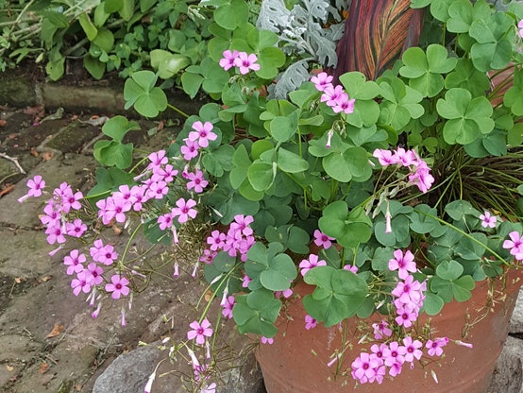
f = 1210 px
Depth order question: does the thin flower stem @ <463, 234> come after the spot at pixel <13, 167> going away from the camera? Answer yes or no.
no
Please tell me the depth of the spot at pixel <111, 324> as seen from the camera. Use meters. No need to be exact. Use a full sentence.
From the viewpoint of this photo, the spot at pixel <111, 324> is 1.3 m away.
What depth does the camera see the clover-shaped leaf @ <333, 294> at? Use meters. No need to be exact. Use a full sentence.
The estimated depth of the clover-shaped leaf @ <333, 294> from the camera is 0.8 m.
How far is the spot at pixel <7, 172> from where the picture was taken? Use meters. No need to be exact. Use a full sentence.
Measured from the camera, the spot at pixel <7, 172> is 1.6 m away.
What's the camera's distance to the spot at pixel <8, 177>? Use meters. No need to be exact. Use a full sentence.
The camera sees the spot at pixel <8, 177> at a depth of 1.6 m.
